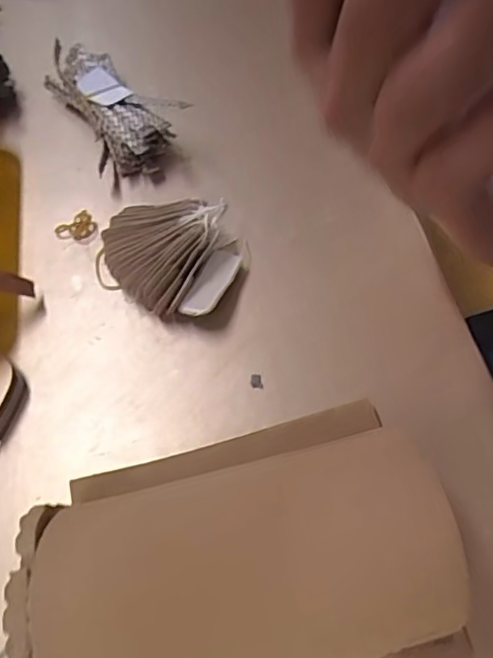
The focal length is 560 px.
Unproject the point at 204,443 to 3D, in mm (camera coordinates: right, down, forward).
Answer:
(-28, 77, 379)

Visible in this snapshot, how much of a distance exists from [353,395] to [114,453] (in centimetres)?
17.0

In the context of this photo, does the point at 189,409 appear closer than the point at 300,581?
No

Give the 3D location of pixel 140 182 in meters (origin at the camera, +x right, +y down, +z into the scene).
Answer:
(-0.094, -0.130, 0.502)

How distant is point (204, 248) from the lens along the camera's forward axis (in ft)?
1.411

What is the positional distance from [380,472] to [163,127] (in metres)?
0.338

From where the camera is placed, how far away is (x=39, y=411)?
410 mm

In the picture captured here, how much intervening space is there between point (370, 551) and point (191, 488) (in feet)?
0.344

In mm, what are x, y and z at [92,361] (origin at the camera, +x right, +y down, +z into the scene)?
(-116, 25, 427)

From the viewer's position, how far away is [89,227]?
1.583 feet

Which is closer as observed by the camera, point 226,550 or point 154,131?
point 226,550

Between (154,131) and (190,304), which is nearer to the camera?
(190,304)

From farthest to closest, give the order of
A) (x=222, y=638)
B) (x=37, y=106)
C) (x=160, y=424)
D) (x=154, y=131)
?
(x=37, y=106) > (x=154, y=131) > (x=160, y=424) > (x=222, y=638)

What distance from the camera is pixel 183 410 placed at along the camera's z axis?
39.7 centimetres

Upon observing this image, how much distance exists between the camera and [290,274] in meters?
0.446

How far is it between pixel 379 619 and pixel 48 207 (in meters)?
0.407

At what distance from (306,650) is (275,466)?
96 mm

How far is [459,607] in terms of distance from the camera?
0.888ft

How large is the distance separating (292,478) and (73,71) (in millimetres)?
432

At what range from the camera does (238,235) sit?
464 mm

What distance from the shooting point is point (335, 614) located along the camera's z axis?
0.276 m

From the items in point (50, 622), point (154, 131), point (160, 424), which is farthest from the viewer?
point (154, 131)

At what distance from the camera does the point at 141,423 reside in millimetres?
398
